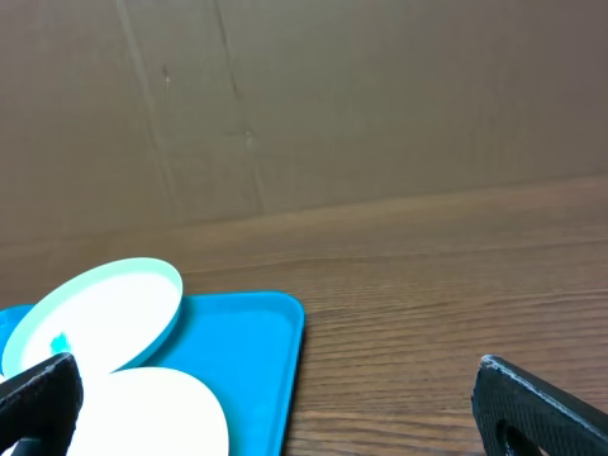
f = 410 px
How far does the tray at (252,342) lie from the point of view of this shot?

37.3 cm.

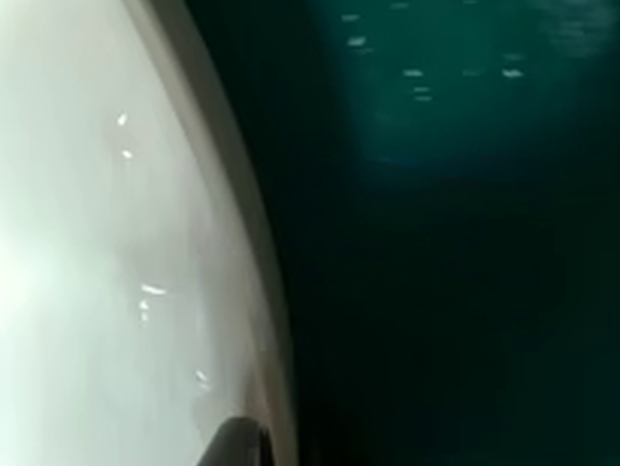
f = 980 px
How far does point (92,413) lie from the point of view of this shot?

11.0 cm.

